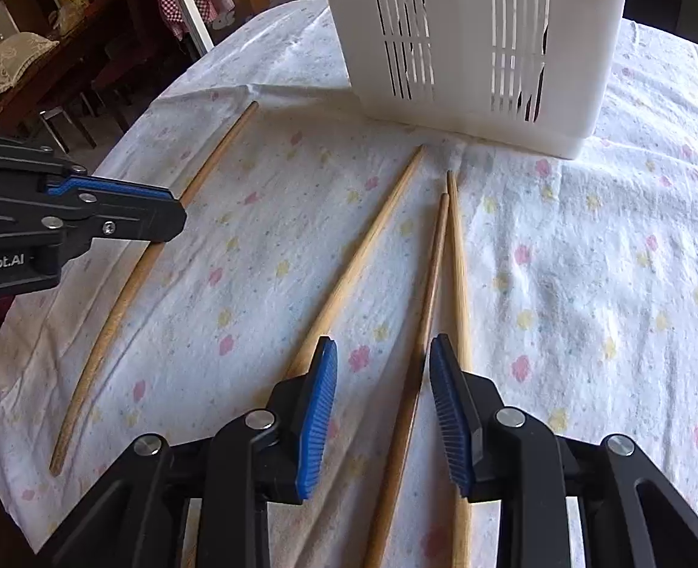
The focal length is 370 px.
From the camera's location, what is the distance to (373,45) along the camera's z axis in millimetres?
159

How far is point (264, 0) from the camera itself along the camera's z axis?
1130mm

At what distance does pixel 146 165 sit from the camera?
25.0cm

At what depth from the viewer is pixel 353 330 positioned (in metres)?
0.148

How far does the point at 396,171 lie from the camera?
18.3 centimetres

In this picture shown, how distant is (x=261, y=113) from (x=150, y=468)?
23.7 cm

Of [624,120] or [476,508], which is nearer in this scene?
[476,508]

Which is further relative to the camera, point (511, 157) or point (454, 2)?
point (511, 157)

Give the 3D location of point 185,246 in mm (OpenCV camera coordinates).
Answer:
(-91, -19, 194)

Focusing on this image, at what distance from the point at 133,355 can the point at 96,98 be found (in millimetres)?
2996

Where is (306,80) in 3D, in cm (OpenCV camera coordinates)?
(-3.4, -15.1, 25.0)

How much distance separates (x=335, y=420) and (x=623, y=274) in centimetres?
13.2

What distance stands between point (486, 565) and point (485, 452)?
6.7cm

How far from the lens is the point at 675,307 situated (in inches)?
4.49

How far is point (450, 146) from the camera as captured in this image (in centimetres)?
17.7

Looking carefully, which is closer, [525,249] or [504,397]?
[504,397]

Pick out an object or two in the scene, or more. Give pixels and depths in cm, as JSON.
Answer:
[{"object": "paler chopstick", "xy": [456, 271], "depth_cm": 14.6}, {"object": "white flowered cloth", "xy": [653, 253], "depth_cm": 12.8}]

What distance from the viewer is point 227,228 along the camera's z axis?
192 mm
